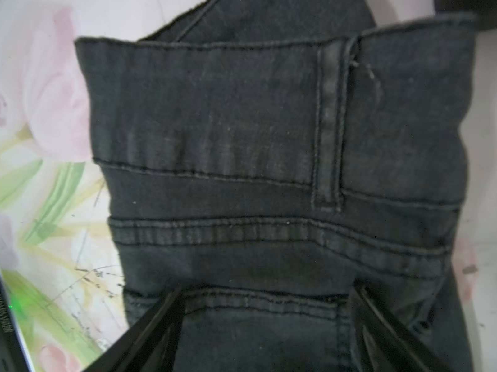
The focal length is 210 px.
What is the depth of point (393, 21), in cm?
9.0
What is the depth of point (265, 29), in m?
0.097
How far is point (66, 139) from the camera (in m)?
0.163
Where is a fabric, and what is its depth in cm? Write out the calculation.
Pixel: (279, 154)
Edges: (108, 185), (465, 186)
Size in the image = √((465 − 108)² + (186 − 185)²) = 357 px
True size ≈ 15.9 cm
Distance = focal length × true size ÷ size in the image = 210 × 15.9 ÷ 357 = 9.4 cm
